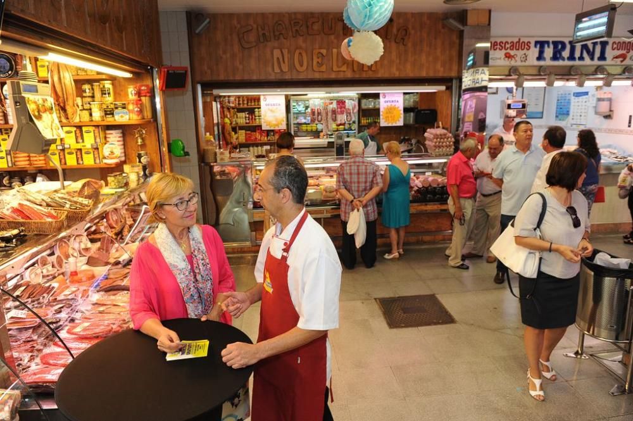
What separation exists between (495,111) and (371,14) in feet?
25.7

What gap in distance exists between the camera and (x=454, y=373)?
3.67m

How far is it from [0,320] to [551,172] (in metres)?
3.49

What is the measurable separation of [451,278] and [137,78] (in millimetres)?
4931

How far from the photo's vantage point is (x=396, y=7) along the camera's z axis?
6.95m

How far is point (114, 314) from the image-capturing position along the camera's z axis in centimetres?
289

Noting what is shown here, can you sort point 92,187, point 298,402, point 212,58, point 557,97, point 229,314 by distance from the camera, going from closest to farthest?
1. point 298,402
2. point 229,314
3. point 92,187
4. point 212,58
5. point 557,97

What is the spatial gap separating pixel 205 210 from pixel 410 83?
4.24m

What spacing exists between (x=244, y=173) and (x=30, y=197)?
3793 millimetres

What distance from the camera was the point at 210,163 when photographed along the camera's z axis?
23.0 feet

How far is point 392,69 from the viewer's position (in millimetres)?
7355

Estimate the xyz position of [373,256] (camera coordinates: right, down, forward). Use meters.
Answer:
(0.82, 0.67, 6.23)

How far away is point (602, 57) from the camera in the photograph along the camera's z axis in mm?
7934

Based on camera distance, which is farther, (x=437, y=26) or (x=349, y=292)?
(x=437, y=26)

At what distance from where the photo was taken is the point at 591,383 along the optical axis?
11.5 feet

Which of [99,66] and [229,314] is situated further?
[99,66]

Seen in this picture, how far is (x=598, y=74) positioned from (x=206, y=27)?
7002mm

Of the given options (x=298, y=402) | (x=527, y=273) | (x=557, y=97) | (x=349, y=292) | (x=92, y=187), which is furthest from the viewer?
(x=557, y=97)

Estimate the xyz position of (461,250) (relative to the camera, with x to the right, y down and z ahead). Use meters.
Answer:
(2.06, 0.57, 6.14)

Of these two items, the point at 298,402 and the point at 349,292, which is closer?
the point at 298,402

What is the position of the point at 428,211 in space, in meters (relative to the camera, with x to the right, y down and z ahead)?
(1.81, 0.02, 6.99)

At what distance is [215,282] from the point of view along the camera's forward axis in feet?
8.10

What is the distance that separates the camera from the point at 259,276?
2398 millimetres
